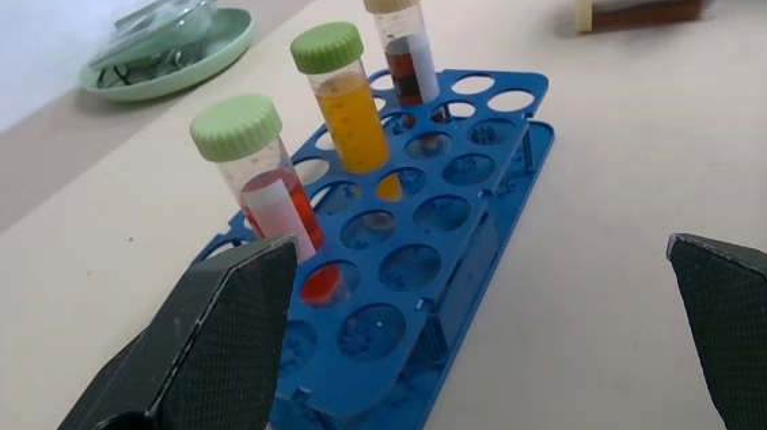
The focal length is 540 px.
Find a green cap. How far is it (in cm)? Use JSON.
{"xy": [242, 124], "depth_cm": 20.1}
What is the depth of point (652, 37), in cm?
42.7
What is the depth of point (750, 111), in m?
0.329
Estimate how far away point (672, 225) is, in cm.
27.1
